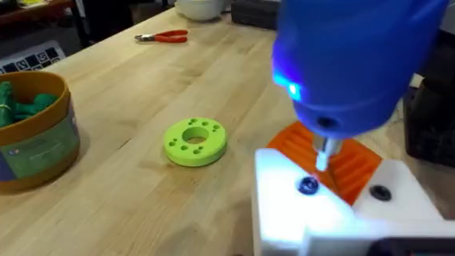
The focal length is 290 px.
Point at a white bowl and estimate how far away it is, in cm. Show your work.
Location: (201, 1)
Opposite edges: (175, 3), (225, 3)
Span in the image = 225 − 175 = 50 px
Real span ≈ 14.4 cm
Depth = focal length × real span ÷ span in the image = 290 × 14.4 ÷ 50 = 83.5 cm
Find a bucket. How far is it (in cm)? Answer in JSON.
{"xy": [44, 149], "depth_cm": 33.3}
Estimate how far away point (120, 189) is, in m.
0.355
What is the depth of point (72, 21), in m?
3.312
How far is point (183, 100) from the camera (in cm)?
51.5
